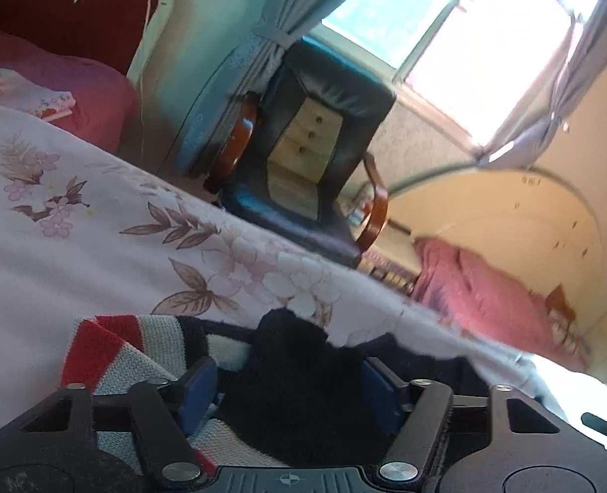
Locate a black leather armchair with one point. If it isn't there, say "null".
x=315, y=151
Give me the range from the camera to point x=597, y=283.
Somewhere near 203 cm.
